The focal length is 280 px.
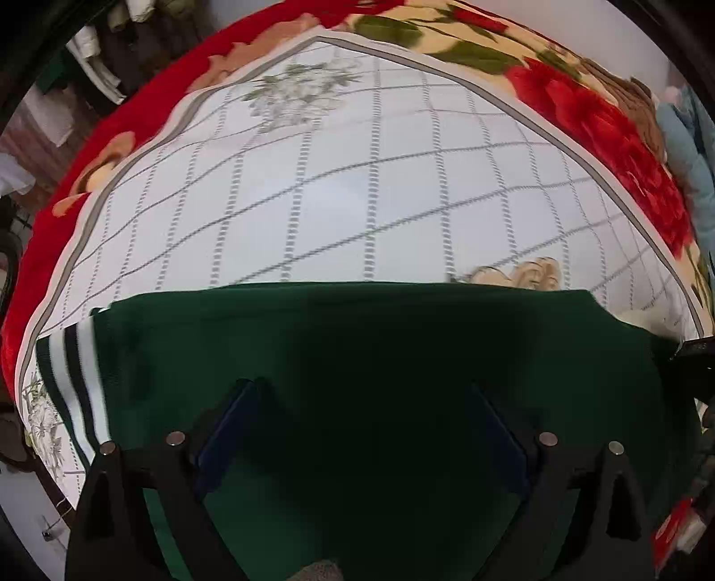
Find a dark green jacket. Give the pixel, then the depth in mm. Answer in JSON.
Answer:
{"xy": [357, 348], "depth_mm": 124}

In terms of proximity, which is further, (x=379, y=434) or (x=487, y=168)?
(x=487, y=168)

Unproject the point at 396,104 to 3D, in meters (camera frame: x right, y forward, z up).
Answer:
(0.033, 0.198, 0.175)

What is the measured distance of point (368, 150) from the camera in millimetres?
179

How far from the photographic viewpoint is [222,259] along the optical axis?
0.503 ft

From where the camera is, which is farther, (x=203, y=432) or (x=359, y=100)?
(x=359, y=100)

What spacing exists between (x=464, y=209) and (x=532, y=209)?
0.201 ft

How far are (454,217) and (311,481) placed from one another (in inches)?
6.64

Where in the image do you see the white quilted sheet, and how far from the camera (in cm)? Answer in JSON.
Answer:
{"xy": [349, 179], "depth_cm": 17.0}

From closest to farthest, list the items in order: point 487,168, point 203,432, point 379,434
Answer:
point 203,432, point 379,434, point 487,168

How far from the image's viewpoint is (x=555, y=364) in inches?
4.90

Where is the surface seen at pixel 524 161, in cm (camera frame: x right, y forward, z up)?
(14.6, 18.8, 12.3)

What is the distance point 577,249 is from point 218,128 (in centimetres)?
32.2

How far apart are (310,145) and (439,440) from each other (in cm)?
20.6

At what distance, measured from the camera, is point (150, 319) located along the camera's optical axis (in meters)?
0.127

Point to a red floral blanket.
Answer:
[603, 120]

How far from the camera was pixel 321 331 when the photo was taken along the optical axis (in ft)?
0.412

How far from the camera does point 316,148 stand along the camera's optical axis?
17.9 centimetres

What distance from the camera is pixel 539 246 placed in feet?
0.529

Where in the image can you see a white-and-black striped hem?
(76,380)

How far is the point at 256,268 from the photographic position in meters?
0.152
